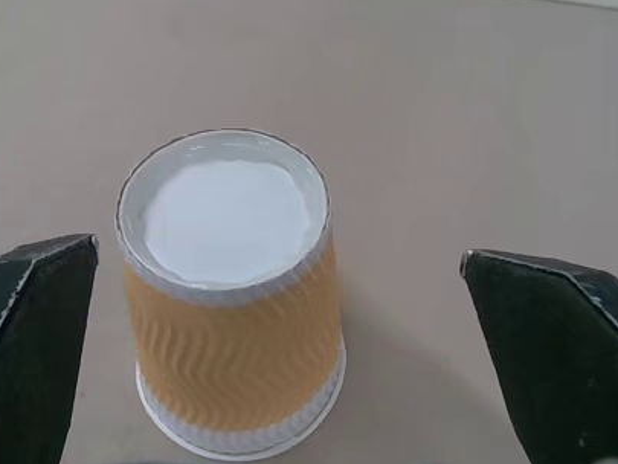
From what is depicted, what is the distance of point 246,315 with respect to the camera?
146 millimetres

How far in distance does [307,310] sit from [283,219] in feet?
0.081

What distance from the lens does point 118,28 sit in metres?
0.340

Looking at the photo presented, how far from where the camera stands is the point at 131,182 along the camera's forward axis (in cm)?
15.4

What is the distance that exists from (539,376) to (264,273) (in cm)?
7.3

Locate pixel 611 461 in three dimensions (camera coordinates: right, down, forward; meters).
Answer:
(0.034, 0.026, 0.072)

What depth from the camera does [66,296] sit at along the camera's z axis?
82 millimetres

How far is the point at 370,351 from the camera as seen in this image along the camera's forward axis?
0.215 metres

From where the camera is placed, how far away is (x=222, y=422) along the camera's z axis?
176 millimetres

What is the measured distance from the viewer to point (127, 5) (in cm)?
35.5

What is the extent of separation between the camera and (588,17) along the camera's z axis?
1.179ft

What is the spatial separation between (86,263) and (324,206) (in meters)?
0.075

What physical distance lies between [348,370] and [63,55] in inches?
9.32

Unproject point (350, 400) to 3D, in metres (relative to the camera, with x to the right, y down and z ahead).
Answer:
(0.013, 0.056, 0.204)

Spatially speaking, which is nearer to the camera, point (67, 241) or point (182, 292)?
point (67, 241)

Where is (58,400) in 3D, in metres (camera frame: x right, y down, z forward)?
(-0.033, 0.023, 0.078)

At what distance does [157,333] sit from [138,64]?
20.7 cm

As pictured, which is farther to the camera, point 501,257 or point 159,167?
point 159,167

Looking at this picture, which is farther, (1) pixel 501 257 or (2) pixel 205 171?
(2) pixel 205 171

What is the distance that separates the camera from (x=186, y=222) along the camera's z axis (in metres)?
0.154
